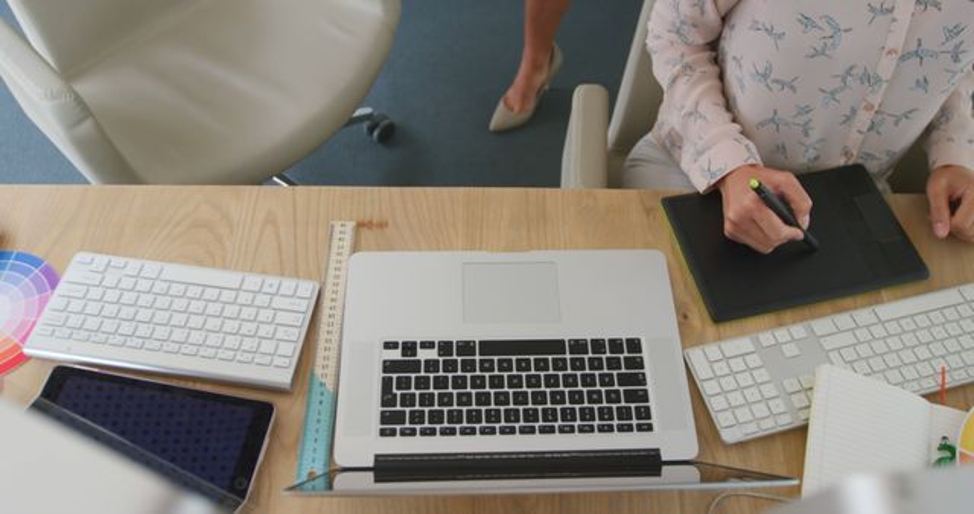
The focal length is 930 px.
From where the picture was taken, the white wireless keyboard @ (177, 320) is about 39 in away.
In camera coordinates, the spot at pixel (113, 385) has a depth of 38 in.
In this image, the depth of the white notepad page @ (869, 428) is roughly 37 in.
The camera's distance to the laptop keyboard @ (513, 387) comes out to 38 in.
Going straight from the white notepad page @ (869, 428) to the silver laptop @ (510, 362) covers 15 in.
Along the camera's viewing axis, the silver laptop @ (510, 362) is 38 in out.
